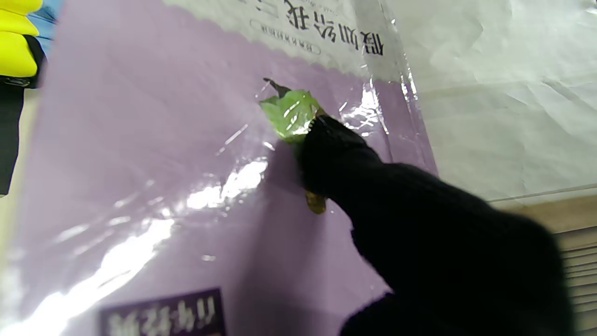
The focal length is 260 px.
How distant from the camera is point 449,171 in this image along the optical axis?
47.2cm

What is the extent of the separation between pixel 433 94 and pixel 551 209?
0.948 ft

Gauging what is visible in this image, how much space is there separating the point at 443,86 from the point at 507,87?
0.427ft

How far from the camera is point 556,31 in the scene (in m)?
0.551

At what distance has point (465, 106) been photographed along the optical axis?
502 millimetres

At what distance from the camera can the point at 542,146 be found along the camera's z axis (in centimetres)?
47.3

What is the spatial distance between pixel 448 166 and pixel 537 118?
0.691 ft

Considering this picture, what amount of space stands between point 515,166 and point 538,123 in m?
0.105

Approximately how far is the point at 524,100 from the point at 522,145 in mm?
102

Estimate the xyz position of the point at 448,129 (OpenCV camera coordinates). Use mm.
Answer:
(311, -73, 491)

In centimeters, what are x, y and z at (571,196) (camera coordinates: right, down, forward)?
(49.9, 5.1, 44.0)

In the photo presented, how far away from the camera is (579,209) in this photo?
0.432m

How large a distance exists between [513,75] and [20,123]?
792 millimetres

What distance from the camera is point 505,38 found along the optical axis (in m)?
0.545

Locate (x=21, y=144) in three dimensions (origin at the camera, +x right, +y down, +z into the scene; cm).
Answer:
(-26.1, -2.3, 24.3)

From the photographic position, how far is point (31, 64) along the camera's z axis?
8.83 inches

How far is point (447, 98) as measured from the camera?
1.667 ft

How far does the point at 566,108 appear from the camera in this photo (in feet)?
1.614
